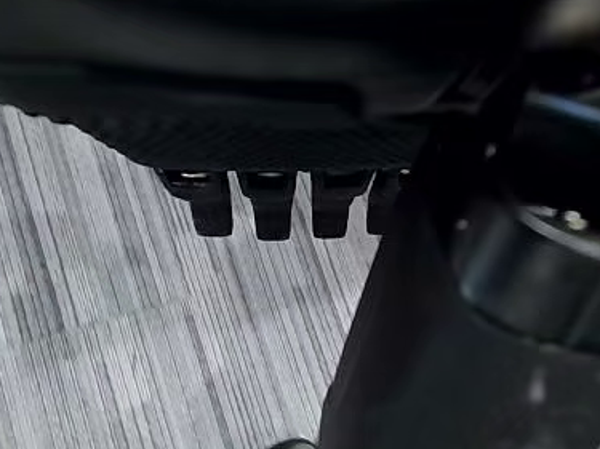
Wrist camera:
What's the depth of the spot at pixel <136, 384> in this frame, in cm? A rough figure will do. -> 57
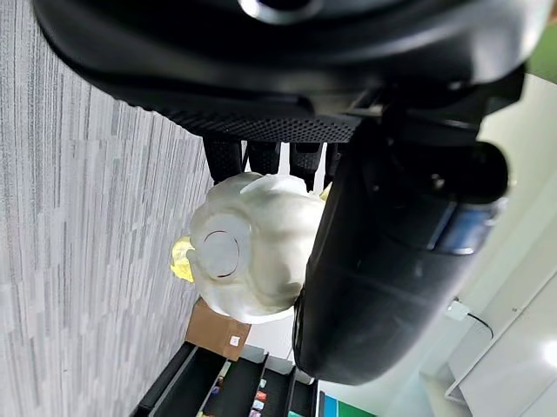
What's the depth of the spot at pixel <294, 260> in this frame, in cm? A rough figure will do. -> 12
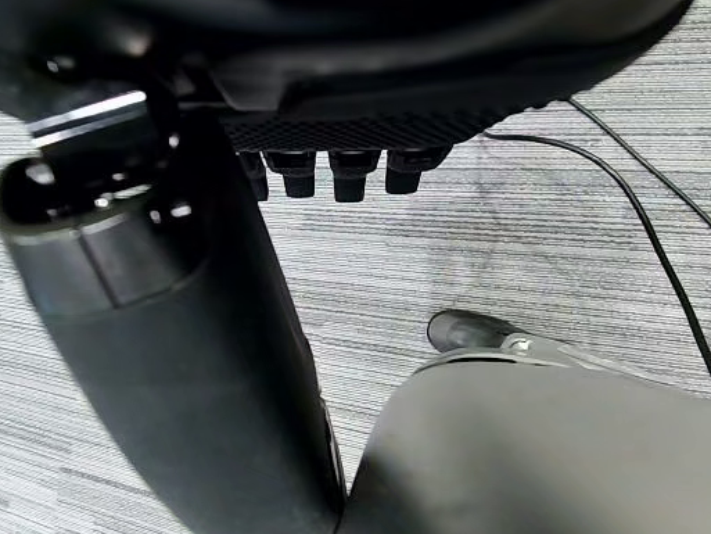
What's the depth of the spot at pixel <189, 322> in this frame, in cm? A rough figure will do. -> 6
